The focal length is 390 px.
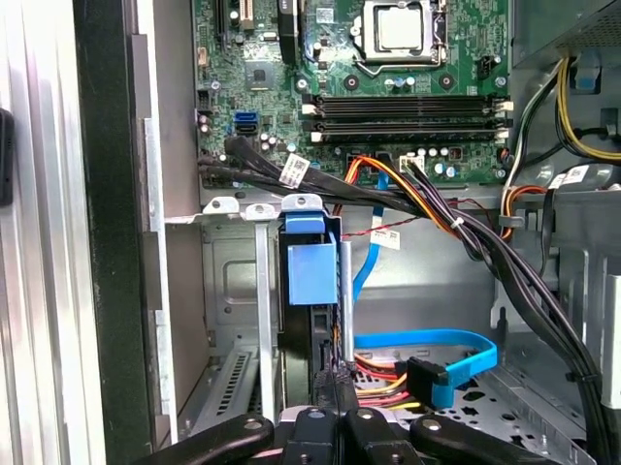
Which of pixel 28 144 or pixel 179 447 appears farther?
pixel 28 144

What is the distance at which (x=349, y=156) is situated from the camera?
0.280 metres

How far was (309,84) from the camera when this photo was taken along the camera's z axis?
29.5cm

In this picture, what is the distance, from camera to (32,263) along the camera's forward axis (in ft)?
1.046

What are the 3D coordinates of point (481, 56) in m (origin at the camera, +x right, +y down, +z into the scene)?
(0.135, -0.142, 0.298)

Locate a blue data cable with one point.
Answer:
(470, 366)

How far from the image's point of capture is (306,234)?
166 mm

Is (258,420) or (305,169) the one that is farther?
(305,169)

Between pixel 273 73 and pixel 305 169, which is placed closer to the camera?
pixel 305 169

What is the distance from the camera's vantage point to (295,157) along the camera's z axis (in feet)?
0.739

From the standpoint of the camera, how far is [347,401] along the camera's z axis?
0.446 ft

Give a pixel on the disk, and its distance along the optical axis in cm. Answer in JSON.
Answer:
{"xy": [312, 292], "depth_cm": 16.6}

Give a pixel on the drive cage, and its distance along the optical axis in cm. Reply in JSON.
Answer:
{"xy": [234, 292], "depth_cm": 32.0}

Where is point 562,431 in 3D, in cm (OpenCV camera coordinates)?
(14.0, 10.7, 21.0)

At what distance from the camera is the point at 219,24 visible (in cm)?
28.2

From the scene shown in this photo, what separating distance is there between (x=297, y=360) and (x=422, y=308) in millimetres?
188

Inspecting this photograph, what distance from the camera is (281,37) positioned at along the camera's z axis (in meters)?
0.233

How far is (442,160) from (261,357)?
214 mm

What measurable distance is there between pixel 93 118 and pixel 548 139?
328mm

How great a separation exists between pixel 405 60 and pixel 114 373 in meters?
0.282
